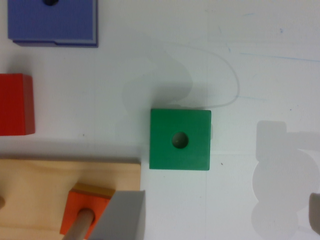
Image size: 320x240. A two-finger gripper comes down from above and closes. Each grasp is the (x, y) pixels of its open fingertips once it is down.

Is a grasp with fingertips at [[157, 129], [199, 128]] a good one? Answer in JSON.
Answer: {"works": false, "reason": "too_narrow"}

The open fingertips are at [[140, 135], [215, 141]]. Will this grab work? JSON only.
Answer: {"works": true}

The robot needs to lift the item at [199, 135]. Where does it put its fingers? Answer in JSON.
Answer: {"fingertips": [[139, 137], [216, 138]]}

